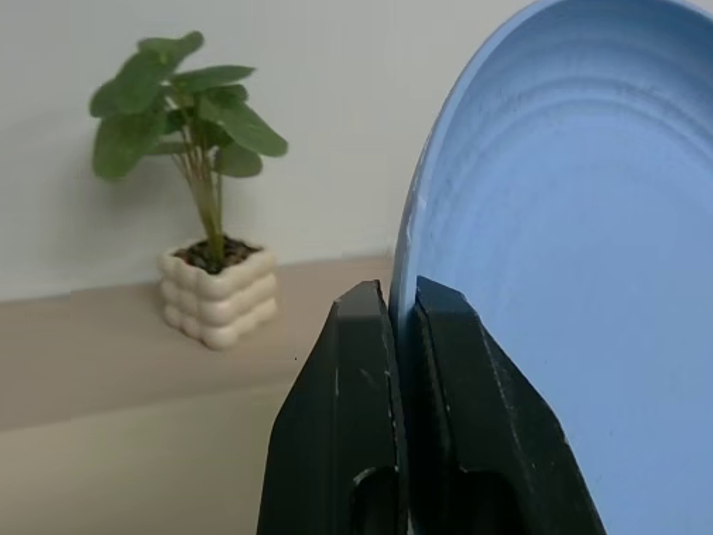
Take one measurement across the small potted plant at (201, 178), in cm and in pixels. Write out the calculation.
Physical size ≈ 27.0 cm
Opposite edges: (137, 45), (268, 317)
Size in the image = √((268 − 137)² + (317 − 45)²) = 302 px
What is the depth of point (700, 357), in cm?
15.3
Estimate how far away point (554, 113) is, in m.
0.146
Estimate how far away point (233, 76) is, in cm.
46.0
